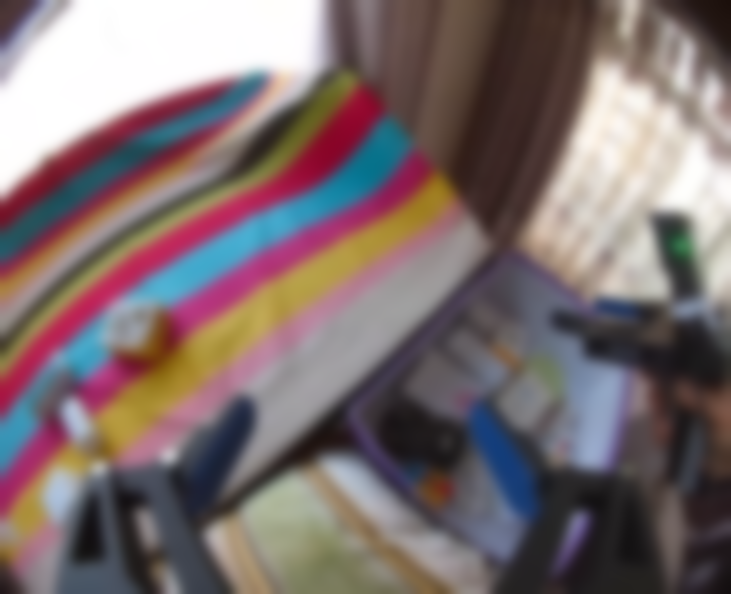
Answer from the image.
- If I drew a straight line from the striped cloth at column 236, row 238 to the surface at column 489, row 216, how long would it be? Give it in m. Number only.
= 0.876
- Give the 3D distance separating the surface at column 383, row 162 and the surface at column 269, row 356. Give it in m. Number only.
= 0.296
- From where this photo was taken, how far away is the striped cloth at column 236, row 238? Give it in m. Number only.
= 0.294
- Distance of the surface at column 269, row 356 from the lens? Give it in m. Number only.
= 0.211
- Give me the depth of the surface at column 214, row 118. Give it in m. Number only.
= 0.431
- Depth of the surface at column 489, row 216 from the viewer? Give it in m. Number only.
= 0.915
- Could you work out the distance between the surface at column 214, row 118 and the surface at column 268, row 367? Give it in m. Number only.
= 0.522
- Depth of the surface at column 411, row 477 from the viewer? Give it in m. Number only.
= 0.232
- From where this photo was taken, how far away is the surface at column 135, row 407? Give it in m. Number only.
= 0.162
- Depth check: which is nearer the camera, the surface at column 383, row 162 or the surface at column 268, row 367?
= surface at column 268, row 367
